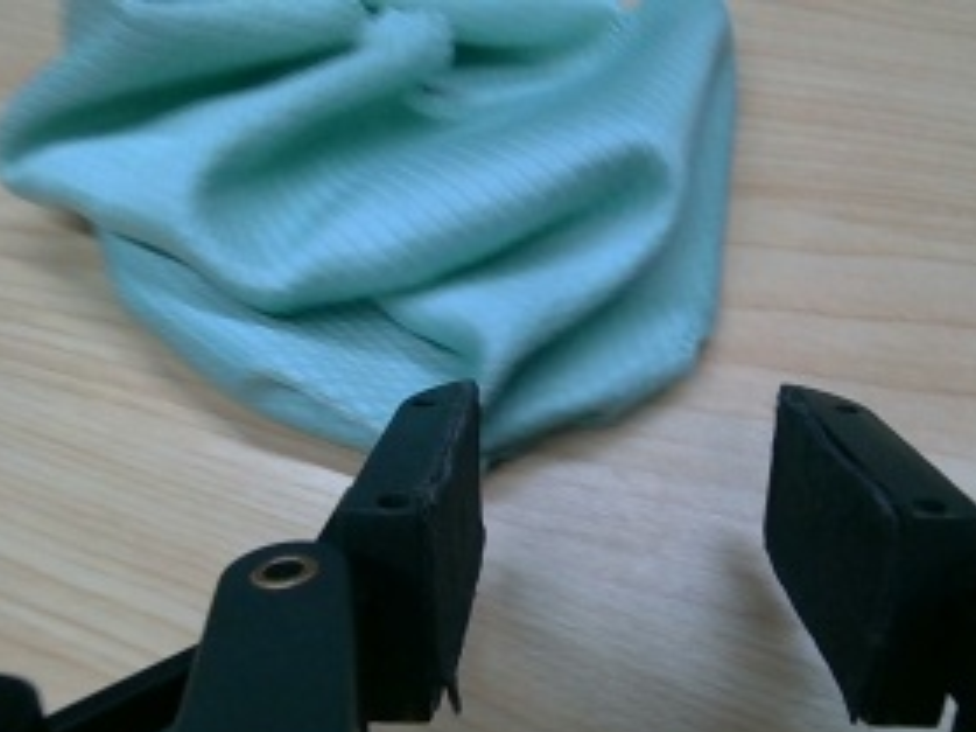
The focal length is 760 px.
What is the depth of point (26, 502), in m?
0.12
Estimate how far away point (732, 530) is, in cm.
11.8
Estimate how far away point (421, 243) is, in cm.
12.3
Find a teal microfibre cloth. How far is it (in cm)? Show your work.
Position in the image: (393, 187)
Opposite edges: (92, 227), (722, 227)
Size in the image = 722 - 92 = 630 px
True size ≈ 11.5 cm
Depth = focal length × true size / size in the image = 760 × 11.5 / 630 = 13.9 cm
